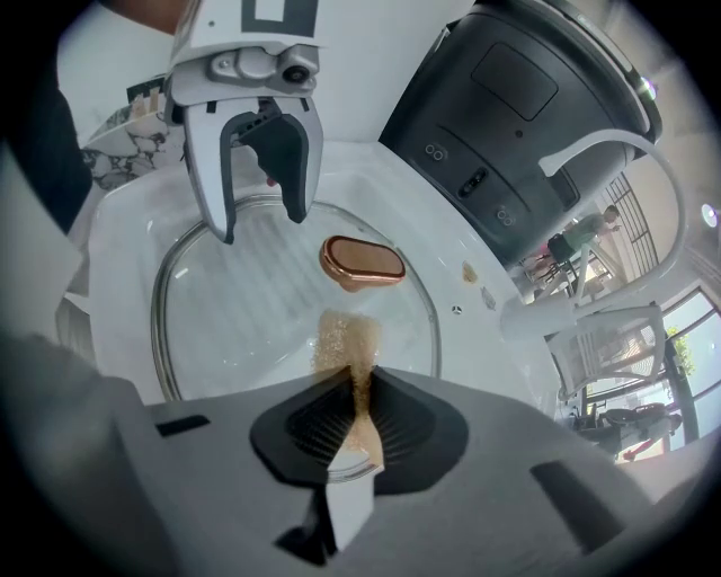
Q: Does the surface at (237,266) fall at a range of less than 9 cm from the camera?
A. Yes B. No
A: B
Q: How far from the camera would you say the handle at (364,260) is?
A. 7.2 cm B. 12.1 cm
A: B
Q: Check whether the distance from the camera to the surface at (330,301) is below 8 cm.
A. Yes B. No
A: B
Q: Depth reading at the surface at (353,425)?
A. 4.5 cm B. 9.5 cm C. 1.0 cm D. 2.2 cm
A: B
Q: How far away does the surface at (285,304) sit from the point where this was shot?
A. 52.2 cm B. 15.8 cm C. 28.7 cm
A: B
Q: distance from camera to the surface at (400,231)?
A. 44.5 cm B. 27.1 cm
A: B
Q: For this image, determine the depth of the surface at (383,200).
A. 57.4 cm B. 18.4 cm C. 26.9 cm D. 39.3 cm
A: C
